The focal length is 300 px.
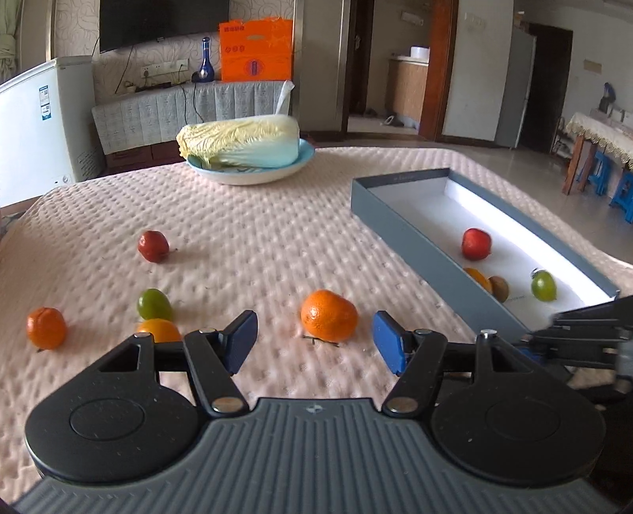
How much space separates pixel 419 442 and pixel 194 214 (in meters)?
0.350

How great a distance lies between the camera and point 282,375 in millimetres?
182

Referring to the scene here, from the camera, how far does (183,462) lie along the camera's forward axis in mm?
40

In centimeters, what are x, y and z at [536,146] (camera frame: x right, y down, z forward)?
(308.5, -141.6, 309.2)

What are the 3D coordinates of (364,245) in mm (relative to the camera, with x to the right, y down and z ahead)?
(50, -2, 304)

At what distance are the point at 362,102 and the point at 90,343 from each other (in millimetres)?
3696

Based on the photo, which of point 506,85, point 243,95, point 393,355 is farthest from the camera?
point 506,85

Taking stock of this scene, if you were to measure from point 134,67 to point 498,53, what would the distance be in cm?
323.6

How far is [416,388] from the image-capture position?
2.52 inches

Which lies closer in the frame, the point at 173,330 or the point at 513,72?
the point at 173,330

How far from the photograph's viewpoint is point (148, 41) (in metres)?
1.359

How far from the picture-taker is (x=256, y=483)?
3.8cm

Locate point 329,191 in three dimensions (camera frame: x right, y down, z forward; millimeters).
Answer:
(19, -79, 405)

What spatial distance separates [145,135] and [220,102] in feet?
1.617

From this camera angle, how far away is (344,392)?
17.4cm

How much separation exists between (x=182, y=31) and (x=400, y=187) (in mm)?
1952

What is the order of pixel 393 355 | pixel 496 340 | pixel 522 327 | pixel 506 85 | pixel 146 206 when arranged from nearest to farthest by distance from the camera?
pixel 496 340
pixel 393 355
pixel 522 327
pixel 146 206
pixel 506 85

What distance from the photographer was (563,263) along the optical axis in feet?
0.825

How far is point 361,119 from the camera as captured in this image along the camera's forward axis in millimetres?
3010

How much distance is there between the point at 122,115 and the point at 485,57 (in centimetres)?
307.4

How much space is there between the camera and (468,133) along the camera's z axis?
2575 millimetres

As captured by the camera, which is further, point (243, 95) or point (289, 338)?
point (243, 95)

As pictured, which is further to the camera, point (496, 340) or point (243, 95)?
point (243, 95)
